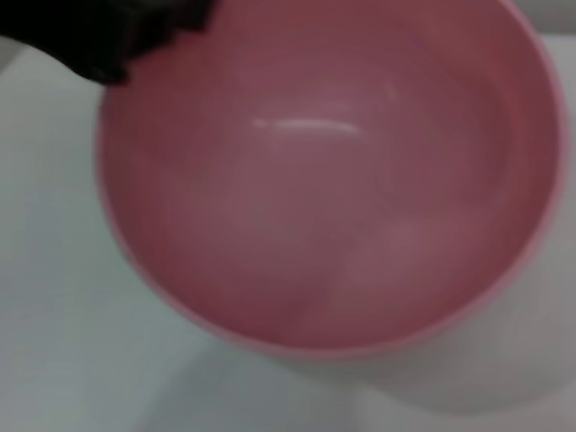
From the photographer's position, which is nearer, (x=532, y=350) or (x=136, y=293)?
(x=532, y=350)

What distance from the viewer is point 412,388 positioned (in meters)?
0.296

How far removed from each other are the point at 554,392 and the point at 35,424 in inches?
9.37

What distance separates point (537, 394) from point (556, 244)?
0.228ft

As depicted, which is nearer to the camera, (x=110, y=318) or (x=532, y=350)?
(x=532, y=350)

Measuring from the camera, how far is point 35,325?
405mm

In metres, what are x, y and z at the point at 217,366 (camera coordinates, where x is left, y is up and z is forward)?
(0.033, -0.069, 0.340)

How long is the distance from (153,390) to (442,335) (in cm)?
13.5

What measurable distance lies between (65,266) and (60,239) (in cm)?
2.6

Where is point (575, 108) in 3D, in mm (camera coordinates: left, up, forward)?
(-134, 50, 361)

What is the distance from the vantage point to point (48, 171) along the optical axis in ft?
1.657

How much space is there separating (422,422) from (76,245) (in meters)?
0.242

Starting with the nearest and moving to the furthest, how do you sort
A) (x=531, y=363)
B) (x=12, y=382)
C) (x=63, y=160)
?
(x=531, y=363), (x=12, y=382), (x=63, y=160)

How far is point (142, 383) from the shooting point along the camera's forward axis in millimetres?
349

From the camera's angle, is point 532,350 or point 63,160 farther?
point 63,160

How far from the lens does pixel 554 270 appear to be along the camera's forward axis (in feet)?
1.013

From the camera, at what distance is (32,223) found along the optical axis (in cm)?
47.1

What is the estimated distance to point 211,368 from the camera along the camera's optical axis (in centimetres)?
34.1

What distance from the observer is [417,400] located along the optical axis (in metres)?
0.292

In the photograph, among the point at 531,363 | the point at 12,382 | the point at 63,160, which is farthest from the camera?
the point at 63,160

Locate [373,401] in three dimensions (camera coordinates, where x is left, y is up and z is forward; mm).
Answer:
(-34, -75, 299)

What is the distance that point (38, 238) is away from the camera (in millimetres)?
459

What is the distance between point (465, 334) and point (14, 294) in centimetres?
26.4
